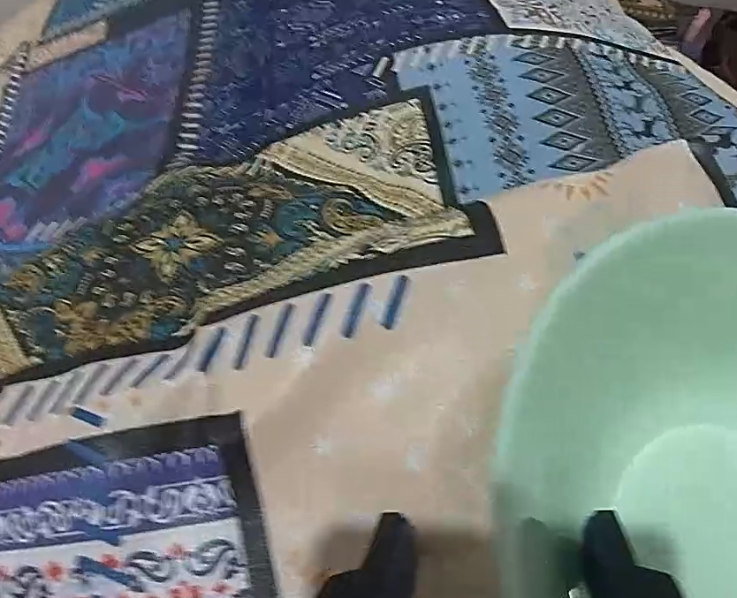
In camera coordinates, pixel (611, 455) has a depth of 0.115 m.
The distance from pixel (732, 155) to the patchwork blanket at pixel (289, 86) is 0.239 m.
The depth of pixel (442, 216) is 0.157 m.
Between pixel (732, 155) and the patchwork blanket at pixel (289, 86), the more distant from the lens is the patchwork blanket at pixel (289, 86).
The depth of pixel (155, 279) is 0.209 m.
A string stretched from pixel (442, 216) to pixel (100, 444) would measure 0.114 m.
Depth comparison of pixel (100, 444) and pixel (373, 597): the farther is pixel (100, 444).
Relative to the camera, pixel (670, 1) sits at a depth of 1.016 m.
